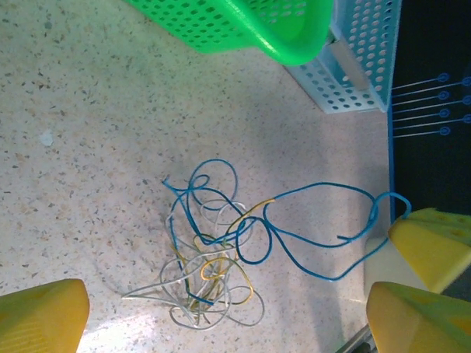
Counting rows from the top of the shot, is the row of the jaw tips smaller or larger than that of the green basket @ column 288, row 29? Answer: Larger.
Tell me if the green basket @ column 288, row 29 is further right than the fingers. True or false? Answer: true
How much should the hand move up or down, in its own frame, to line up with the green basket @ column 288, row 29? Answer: Up by 3.0 inches.
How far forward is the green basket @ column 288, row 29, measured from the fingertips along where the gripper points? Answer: Roughly 8.1 inches.
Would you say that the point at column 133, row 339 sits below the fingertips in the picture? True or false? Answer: True.
